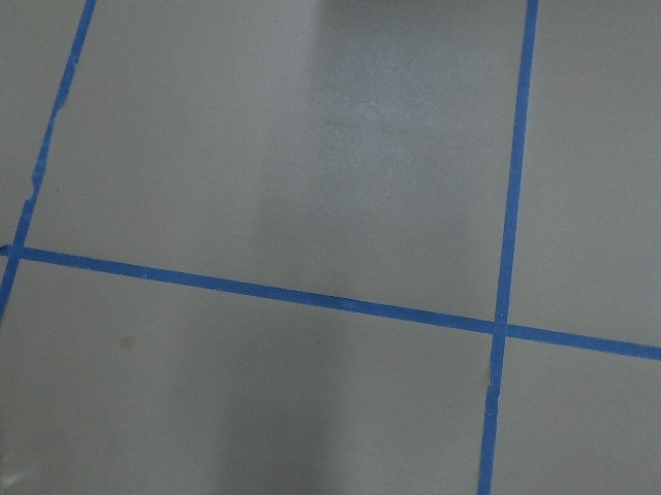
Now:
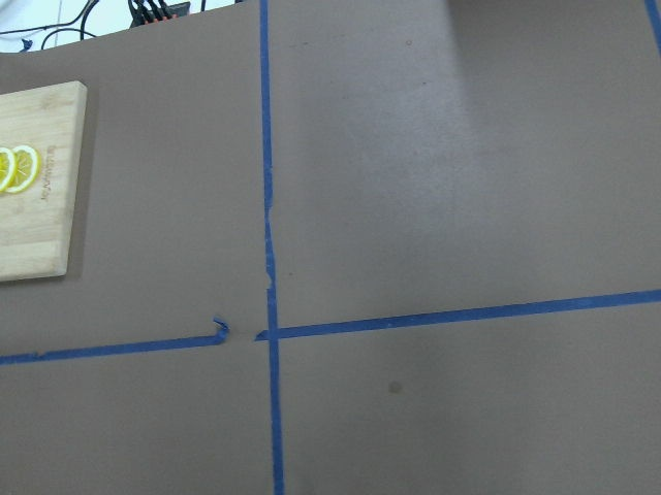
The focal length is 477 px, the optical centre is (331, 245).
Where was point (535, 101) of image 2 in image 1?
[380, 79]
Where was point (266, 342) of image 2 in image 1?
[5, 259]
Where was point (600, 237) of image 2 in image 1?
[389, 243]
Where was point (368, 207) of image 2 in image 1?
[167, 140]
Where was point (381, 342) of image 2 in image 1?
[130, 292]
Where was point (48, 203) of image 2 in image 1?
out of view
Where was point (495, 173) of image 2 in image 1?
[311, 144]
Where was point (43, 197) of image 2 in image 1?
out of view
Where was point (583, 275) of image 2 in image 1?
[357, 277]
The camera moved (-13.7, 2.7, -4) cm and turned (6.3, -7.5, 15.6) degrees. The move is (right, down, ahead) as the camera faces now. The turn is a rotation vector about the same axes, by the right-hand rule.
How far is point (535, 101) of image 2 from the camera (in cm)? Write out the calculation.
Match in image 1: (380, 79)
Lens distortion: small
Corrected for the turn = (380, 79) rotated by (-6.3, 7.5, -15.6) degrees = (402, 118)
Disparity in x = 402 − 535 = -133 px
Pixels from centre = 402 − 331 = 71 px
Depth = (focal length × move right − pixels from centre × move ahead) / disparity = (477 × (-13.7) − 71 × (-4)) / (-133) = (-6534.9 − (-284)) / (-133) = -6250.9 / (-133) = 47.0 cm
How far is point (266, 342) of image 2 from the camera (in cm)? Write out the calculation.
Match in image 1: (5, 259)
Lens distortion: small
Corrected for the turn = (5, 259) rotated by (-6.3, 7.5, -15.6) degrees = (105, 383)
Disparity in x = 105 − 266 = -161 px
Pixels from centre = 105 − 331 = -226 px
Depth = (focal length × move right − pixels from centre × move ahead) / disparity = (477 × (-13.7) − (-226) × (-4)) / (-161) = (-6534.9 − 904) / (-161) = -7438.9 / (-161) = 46.2 cm
